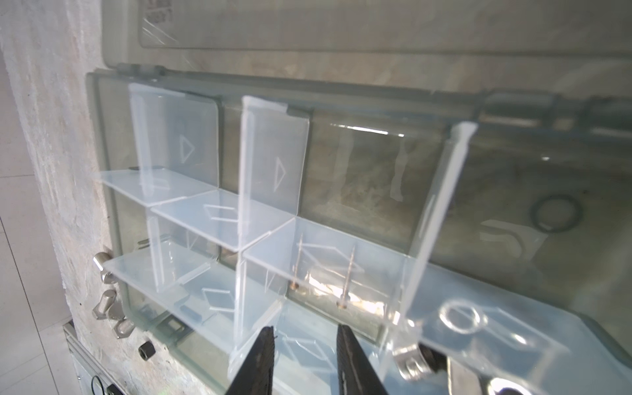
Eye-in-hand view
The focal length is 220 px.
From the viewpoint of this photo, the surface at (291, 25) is 12.7 cm away.
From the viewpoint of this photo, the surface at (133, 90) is 11.1 cm away.
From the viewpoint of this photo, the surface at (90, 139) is 26.8 cm away.
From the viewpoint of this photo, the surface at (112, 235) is 18.6 cm away.
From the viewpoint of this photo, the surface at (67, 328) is 54.2 cm away.
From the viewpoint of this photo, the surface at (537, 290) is 10.1 cm away.
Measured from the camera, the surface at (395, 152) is 11.6 cm away.
